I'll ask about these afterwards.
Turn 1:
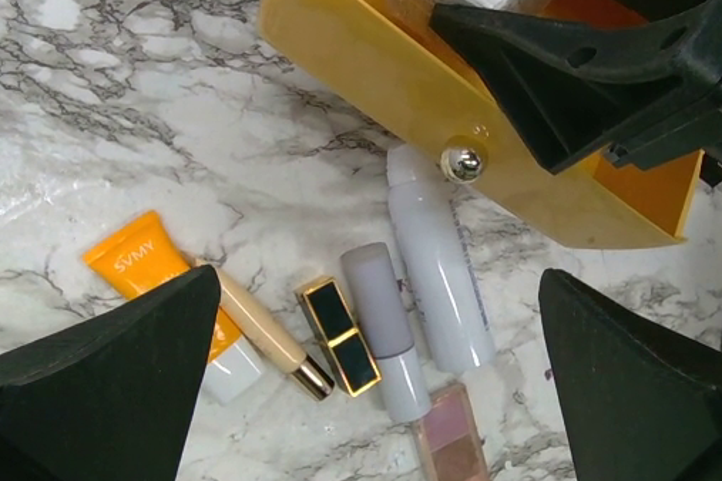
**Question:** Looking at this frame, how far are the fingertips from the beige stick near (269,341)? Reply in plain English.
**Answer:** From the end effector fingertips to the beige stick near (269,341) it is 210 millimeters.

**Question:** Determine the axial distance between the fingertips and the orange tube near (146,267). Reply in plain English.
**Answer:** Ignoring sideways offset, the orange tube near (146,267) is ahead of the fingertips along the gripper's axis by 95 millimeters.

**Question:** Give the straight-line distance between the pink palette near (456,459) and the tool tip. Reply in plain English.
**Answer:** Distance from the claw tips to the pink palette near (456,459) is estimated at 299 millimeters.

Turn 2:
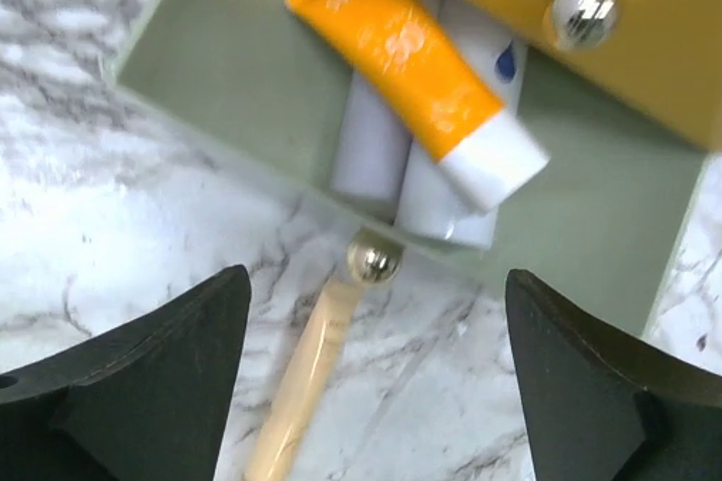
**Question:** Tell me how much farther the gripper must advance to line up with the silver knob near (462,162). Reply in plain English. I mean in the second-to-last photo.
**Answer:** Along the tool axis, the silver knob near (462,162) sits beyond the tool tip by 102 millimeters.

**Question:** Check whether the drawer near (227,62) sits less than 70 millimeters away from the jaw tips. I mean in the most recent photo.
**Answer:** No.

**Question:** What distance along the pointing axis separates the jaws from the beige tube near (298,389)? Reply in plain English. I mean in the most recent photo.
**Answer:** The forward distance from the fingertips along the gripper's pointing direction to the beige tube near (298,389) is 19 millimeters.

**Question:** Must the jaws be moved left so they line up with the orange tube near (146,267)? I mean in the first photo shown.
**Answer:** Yes.

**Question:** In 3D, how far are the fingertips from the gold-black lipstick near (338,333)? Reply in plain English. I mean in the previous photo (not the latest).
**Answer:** From the fingertips, the distance to the gold-black lipstick near (338,333) comes to 212 millimeters.

